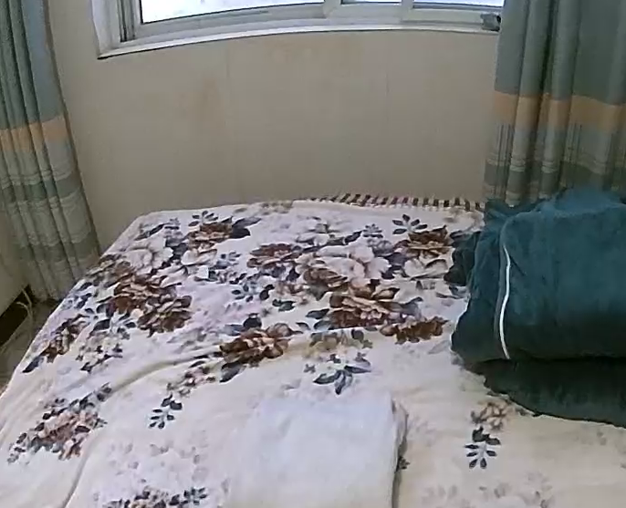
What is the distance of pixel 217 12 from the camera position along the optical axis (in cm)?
176.9

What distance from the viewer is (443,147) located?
1647 mm

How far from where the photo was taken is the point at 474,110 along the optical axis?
1.569 meters

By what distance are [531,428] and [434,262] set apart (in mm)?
495

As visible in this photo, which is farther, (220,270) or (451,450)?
(220,270)

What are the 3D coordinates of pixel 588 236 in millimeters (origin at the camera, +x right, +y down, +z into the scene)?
(490, -45, 944)

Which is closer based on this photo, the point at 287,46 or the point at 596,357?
the point at 596,357

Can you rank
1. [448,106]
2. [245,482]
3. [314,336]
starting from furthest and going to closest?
[448,106] > [314,336] > [245,482]

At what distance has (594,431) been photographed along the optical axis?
830mm

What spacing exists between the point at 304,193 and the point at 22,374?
1045mm

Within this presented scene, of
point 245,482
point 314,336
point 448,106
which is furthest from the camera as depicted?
point 448,106

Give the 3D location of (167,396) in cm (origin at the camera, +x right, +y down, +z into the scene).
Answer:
(-27.9, 25.2, 102.0)

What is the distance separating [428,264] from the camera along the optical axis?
1.262 meters

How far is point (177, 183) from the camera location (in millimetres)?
1963

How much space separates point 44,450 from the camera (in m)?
0.931

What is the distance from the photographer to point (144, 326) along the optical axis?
1208mm

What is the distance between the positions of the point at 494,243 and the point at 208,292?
63.1cm

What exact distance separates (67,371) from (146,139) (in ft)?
3.324

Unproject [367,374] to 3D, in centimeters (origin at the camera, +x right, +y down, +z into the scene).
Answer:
(9.7, 21.8, 101.3)

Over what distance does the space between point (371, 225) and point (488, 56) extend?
59.4 centimetres

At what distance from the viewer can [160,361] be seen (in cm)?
110.1

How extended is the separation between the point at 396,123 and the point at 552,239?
2.612 feet

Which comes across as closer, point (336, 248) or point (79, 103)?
point (336, 248)
